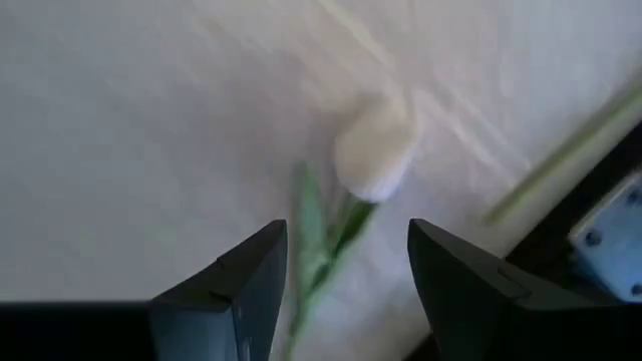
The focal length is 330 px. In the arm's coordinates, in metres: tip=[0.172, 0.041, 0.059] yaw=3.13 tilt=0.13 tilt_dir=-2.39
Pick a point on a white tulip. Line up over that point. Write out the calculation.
White tulip: pixel (375, 145)
Going straight down, the gripper lands at: (327, 180)
Error right in the picture ≈ 0.026 m
Error up in the picture ≈ 0.018 m
Picture right, in the arm's axes = (cos(yaw), sin(yaw)) = (cos(3.13), sin(3.13)) = (-1.000, 0.012)
Picture up, in the arm's axes = (-sin(yaw), cos(yaw)) = (-0.012, -1.000)
Move = error right × picture right + error up × picture up = 0.026 × (-1.000, 0.012) + 0.018 × (-0.012, -1.000) = (-0.026, -0.018) m
New position = tip + move = (0.172, 0.041) + (-0.026, -0.018) = (0.146, 0.023) m
Distance to move = √((-0.026)² + (-0.018)²) = 0.032 m
Lined up before the move (within 0.02 m)? 0.032 ≥ 0.02, so no
